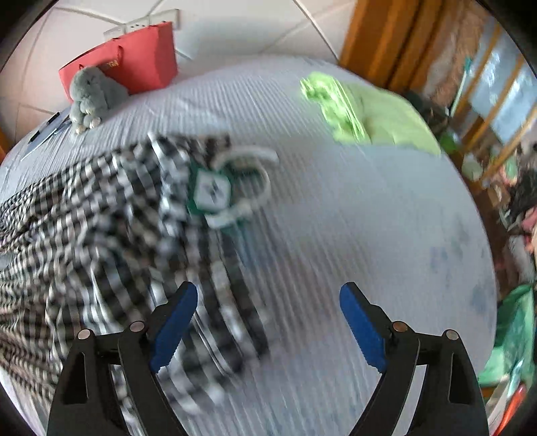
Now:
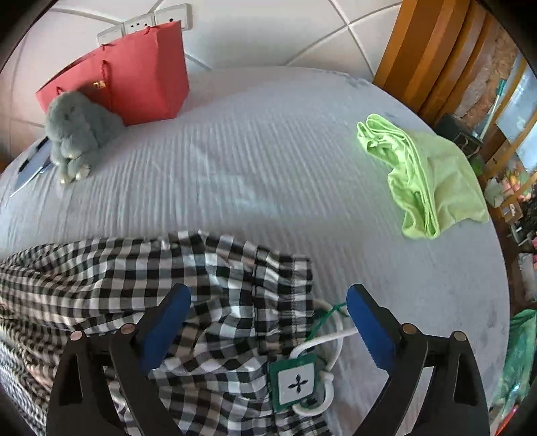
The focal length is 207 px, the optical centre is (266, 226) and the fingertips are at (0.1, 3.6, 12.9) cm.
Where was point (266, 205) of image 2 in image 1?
[224, 123]
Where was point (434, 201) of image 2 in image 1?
[363, 121]
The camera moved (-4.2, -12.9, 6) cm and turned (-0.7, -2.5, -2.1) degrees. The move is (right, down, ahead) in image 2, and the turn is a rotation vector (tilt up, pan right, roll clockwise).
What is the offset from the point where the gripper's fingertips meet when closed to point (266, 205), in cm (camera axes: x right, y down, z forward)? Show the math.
Match in image 1: (224, 123)
Lens distortion: too large to triangulate
Depth by eye: about 19.8 cm
Right of the camera = (x - centre x) * depth / focal length = (266 - 266) * 19.8 / 207 = 0.0 cm
Down from the camera = (y - centre y) * depth / focal length = (205 - 226) * 19.8 / 207 = -2.0 cm
Offset = (right, down, depth) - fingertips = (0.0, -2.0, 19.8) - (0.1, 3.6, 12.9) = (-0.1, -5.6, 6.9) cm
Would the fingertips close on that exact spot? no
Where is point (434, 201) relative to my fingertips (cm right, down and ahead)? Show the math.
Match in image 1: (363, 121)
Lens distortion: too large to triangulate
Depth by eye: about 20.0 cm
Right of the camera: about 21.7 cm
Down from the camera: about -3.2 cm
Offset = (right, down, depth) - fingertips = (21.7, -3.2, 20.0) - (0.1, 3.6, 12.9) = (21.6, -6.8, 7.1) cm
Would the fingertips close on that exact spot? no
